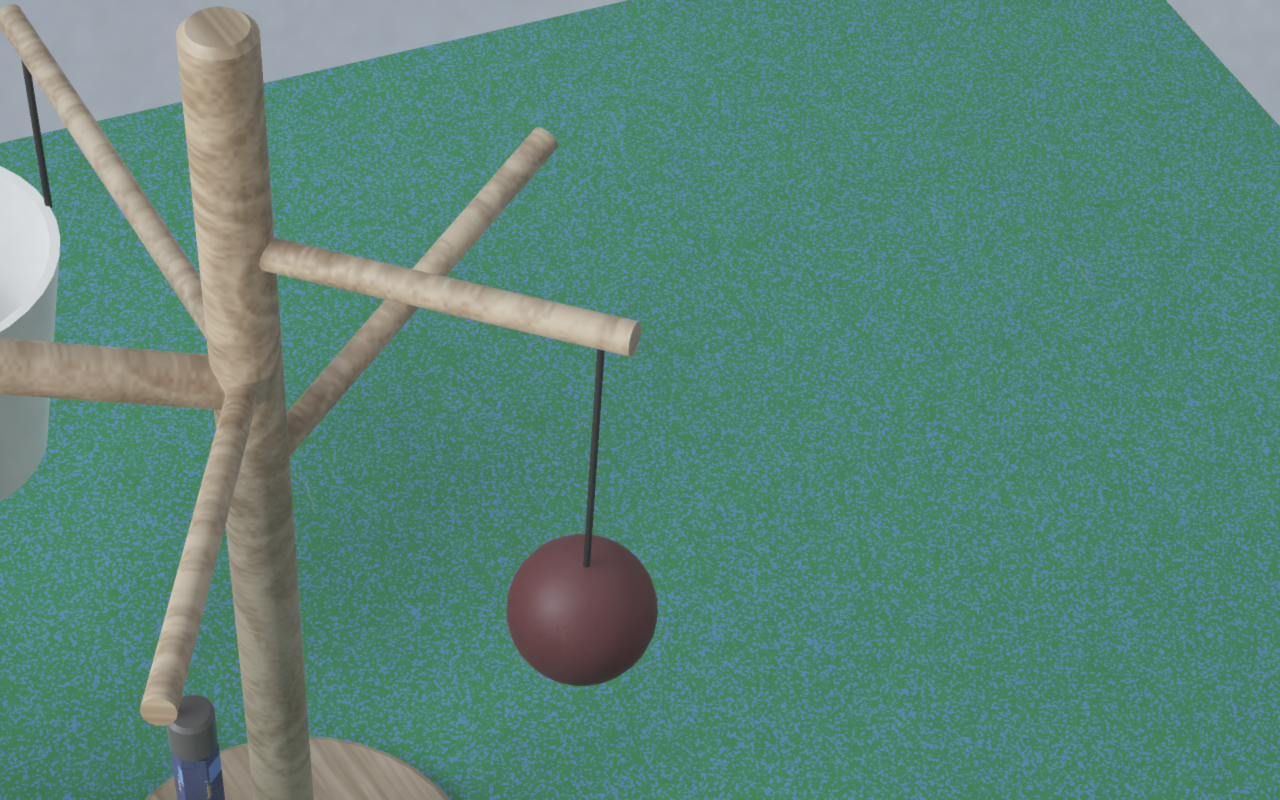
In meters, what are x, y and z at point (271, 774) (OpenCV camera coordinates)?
(-0.111, 0.113, 0.739)

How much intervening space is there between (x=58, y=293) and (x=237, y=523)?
38.1 centimetres

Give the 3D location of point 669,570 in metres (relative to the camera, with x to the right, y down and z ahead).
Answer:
(0.011, 0.064, 0.925)

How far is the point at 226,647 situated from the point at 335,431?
11.1 centimetres

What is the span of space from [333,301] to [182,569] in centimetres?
46.2

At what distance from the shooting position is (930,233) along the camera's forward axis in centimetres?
106.0

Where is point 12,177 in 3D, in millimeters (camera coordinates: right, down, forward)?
(-187, -66, 734)

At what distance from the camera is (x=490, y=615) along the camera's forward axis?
2.970 ft

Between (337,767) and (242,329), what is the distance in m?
0.279

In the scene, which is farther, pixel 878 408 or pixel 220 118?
pixel 878 408

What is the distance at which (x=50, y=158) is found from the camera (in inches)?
41.73

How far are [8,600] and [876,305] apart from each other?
37.2 centimetres

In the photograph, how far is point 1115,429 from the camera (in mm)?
987

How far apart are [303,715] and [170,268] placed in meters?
0.158

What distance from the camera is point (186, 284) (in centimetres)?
63.4

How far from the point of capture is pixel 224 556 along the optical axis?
36.10 inches

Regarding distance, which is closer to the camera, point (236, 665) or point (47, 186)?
point (47, 186)

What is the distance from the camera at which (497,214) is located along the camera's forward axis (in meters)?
0.681

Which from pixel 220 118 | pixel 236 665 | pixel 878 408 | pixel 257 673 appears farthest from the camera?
pixel 878 408

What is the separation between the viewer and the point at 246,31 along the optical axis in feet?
1.778

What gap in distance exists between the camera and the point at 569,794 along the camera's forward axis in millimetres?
854

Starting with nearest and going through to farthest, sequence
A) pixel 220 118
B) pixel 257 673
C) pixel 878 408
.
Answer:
pixel 220 118
pixel 257 673
pixel 878 408
